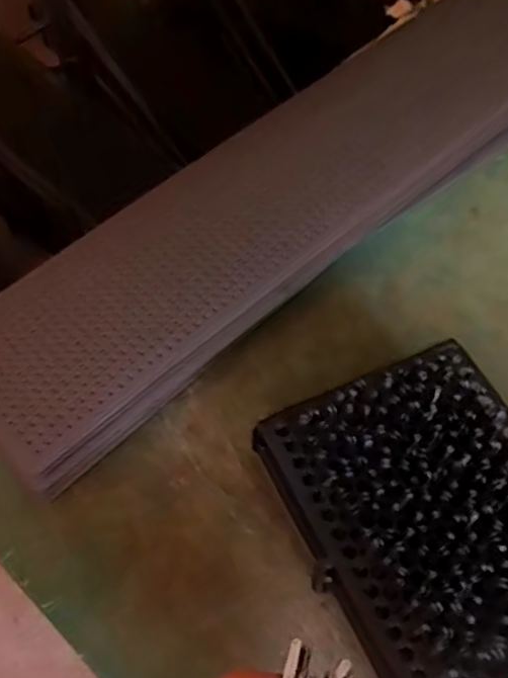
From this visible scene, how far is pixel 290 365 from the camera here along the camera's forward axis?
20.63 inches

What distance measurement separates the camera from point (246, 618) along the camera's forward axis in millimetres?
416

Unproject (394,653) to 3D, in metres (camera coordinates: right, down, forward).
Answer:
(0.073, 0.163, 0.351)

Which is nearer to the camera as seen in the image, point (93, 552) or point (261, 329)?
point (93, 552)

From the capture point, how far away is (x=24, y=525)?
17.78 inches

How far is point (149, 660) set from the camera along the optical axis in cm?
40.3

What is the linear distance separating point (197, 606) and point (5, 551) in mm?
131

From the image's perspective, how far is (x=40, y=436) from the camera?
0.46 meters

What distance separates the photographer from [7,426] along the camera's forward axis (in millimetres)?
466

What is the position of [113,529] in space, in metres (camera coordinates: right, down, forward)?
(-0.092, 0.126, 0.450)

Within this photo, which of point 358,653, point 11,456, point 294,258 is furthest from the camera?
point 294,258

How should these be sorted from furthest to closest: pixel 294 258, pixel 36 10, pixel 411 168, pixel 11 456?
pixel 36 10
pixel 411 168
pixel 294 258
pixel 11 456

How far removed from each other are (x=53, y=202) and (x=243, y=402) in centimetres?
71.4

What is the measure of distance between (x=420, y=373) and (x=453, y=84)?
1.038ft

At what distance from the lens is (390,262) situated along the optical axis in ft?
1.85

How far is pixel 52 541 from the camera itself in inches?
17.60

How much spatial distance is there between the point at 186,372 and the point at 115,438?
67 millimetres

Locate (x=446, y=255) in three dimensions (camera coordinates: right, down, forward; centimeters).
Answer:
(15.6, -6.7, 57.4)

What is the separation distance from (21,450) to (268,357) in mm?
188

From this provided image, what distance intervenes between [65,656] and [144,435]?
0.64m

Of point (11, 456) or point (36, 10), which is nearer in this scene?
point (11, 456)

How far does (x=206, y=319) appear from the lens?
501 millimetres

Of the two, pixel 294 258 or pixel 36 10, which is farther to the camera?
pixel 36 10
